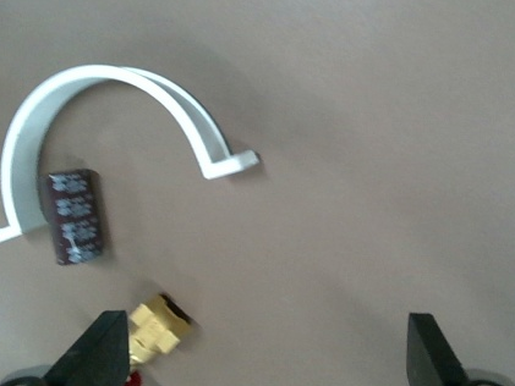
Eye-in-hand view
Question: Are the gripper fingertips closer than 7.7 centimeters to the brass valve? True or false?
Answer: False

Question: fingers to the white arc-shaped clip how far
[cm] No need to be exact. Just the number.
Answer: 25

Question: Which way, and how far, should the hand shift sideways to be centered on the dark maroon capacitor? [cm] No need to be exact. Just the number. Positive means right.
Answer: -14

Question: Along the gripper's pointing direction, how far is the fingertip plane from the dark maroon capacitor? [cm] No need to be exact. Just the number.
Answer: 15

